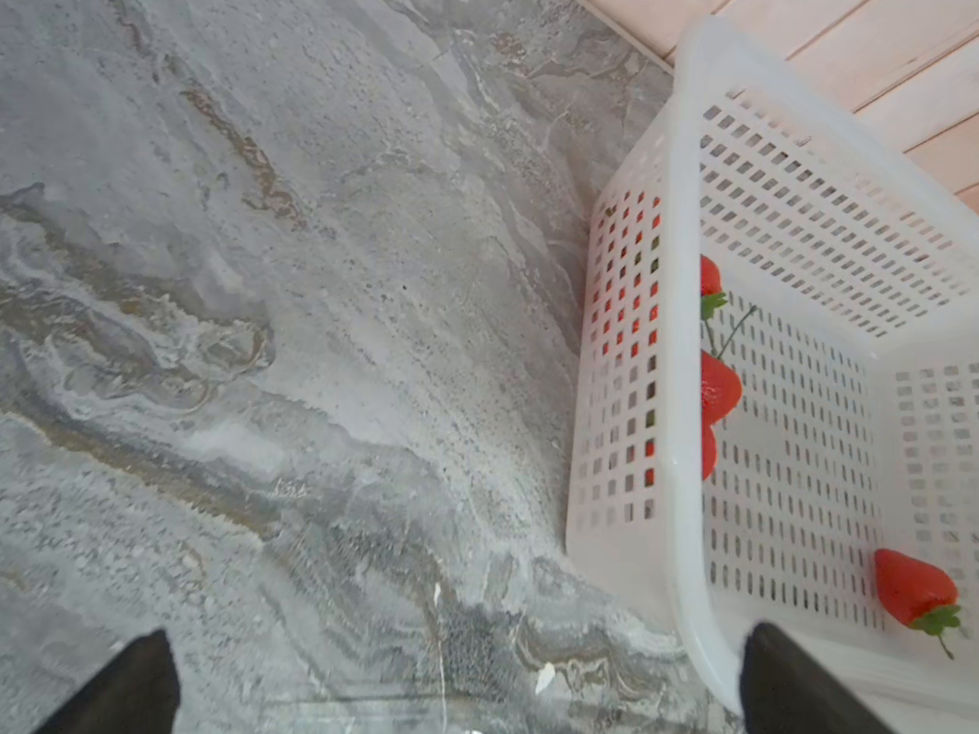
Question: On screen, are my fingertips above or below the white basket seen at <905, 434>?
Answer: The fingertips appear below the white basket seen at <905, 434> in the shot.

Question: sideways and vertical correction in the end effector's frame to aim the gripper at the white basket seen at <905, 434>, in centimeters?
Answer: You'd move 30.5 cm right and 17.6 cm down.

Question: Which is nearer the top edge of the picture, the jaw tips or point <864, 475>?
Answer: Point <864, 475> is nearer the top of the picture than the jaw tips.

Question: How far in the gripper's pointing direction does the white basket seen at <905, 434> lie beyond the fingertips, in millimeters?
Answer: 274 mm along the approach axis.

